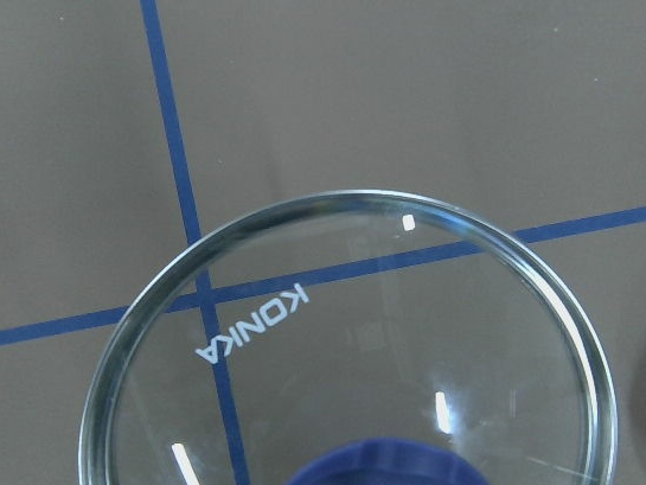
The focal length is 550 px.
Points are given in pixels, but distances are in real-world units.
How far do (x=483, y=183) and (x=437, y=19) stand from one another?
4.53 inches

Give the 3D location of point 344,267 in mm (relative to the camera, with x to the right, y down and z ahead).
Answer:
(15, 17, 374)

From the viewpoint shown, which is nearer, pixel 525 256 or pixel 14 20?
pixel 525 256

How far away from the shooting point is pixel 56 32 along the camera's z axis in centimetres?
37.2

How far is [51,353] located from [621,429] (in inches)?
15.48

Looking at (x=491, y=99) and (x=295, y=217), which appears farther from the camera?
(x=491, y=99)

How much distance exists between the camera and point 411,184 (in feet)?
1.221

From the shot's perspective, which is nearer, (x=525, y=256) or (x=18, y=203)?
(x=525, y=256)

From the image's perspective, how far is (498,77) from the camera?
0.368 meters

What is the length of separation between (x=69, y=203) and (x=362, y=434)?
0.806 feet

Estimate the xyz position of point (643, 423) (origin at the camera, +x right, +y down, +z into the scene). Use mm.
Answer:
(220, 125, 374)

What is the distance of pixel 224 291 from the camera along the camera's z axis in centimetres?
37.7

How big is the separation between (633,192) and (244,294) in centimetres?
27.4

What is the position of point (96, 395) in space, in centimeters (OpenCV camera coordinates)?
(-8.1, 5.5, 20.1)

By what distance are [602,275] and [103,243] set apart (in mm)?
340

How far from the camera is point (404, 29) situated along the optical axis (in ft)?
1.207

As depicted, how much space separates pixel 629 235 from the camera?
0.370 m

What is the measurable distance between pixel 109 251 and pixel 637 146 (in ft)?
1.200

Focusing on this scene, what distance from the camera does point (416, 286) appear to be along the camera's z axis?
363 millimetres

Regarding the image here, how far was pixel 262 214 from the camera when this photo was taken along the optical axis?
20.6 cm

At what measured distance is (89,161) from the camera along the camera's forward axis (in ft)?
1.231
